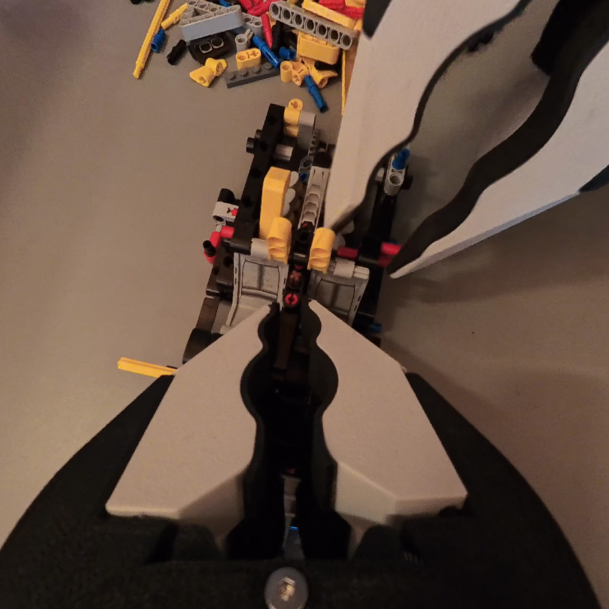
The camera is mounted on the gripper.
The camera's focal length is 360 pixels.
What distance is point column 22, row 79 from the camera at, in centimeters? 23.7
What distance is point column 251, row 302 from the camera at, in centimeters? 16.6
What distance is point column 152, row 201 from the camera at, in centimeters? 21.0
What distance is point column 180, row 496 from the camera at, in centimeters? 6.2
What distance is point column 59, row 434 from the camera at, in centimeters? 16.7
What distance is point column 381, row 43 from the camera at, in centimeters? 9.7
